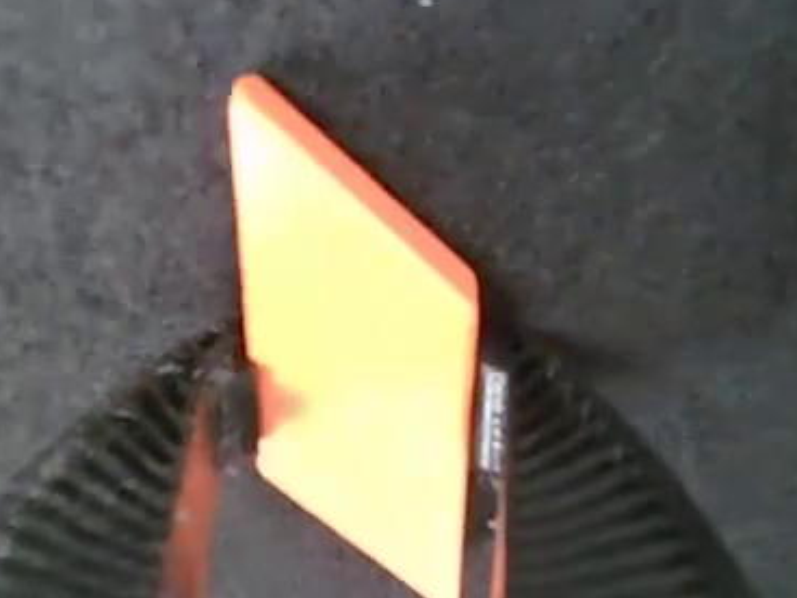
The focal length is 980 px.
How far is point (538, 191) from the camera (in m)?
0.104
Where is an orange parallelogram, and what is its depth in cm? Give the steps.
Position in the image: (358, 304)
Edges: (247, 352), (476, 335)
Apparent span = √((476 - 247)² + (352 - 335)²) = 230 px
Physical span ≈ 2.7 cm
Distance = focal length × physical span / apparent span = 980 × 2.7 / 230 = 11.5 cm
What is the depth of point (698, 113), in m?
0.098
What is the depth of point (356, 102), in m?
0.100
